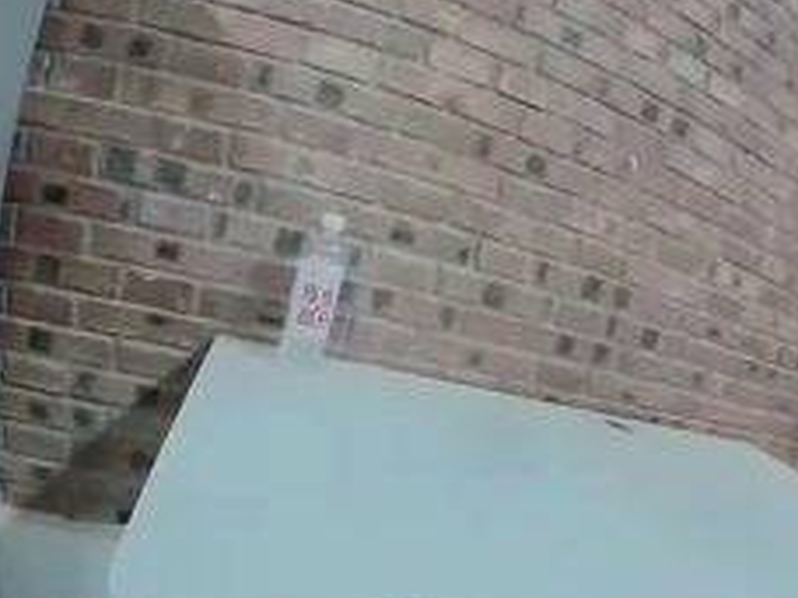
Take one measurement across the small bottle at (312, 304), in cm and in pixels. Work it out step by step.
True size ≈ 20.3 cm
Opposite edges: (300, 358), (333, 215)
Size in the image = √((333 − 300)² + (358 − 215)²) = 147 px
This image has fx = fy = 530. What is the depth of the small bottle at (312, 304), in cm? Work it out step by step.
Depth = focal length × true size ÷ size in the image = 530 × 20.3 ÷ 147 = 73.2 cm
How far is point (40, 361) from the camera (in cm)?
74.6
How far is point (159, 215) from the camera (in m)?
0.731
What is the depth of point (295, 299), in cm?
71.1
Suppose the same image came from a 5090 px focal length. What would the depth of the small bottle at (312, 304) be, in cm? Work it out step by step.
Depth = focal length × true size ÷ size in the image = 5090 × 20.3 ÷ 147 = 702.9 cm
